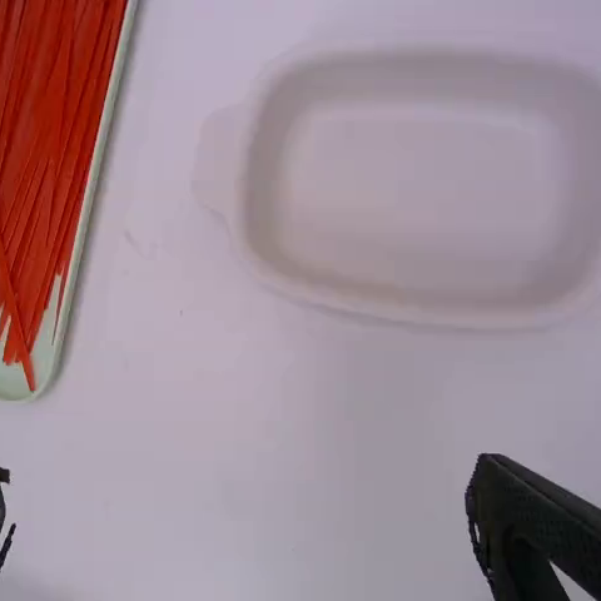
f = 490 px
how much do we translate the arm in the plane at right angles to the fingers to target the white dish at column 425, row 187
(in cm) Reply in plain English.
Adjust 10.8 cm to the right and 1.1 cm up.

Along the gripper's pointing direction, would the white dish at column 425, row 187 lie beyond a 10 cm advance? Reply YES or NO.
YES.

